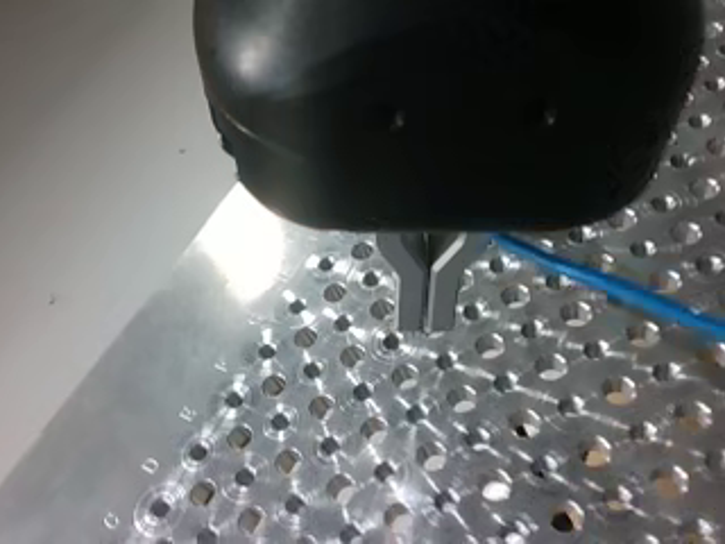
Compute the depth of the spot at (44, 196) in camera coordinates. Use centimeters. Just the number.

147.3

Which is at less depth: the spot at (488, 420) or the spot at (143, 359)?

spot at (488, 420)

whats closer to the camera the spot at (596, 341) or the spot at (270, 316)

spot at (596, 341)

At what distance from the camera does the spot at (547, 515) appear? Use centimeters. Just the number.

18.2

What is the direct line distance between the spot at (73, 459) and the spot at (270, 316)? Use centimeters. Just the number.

8.2

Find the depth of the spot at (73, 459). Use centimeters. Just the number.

23.4

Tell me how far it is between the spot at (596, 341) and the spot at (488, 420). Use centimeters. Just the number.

4.1

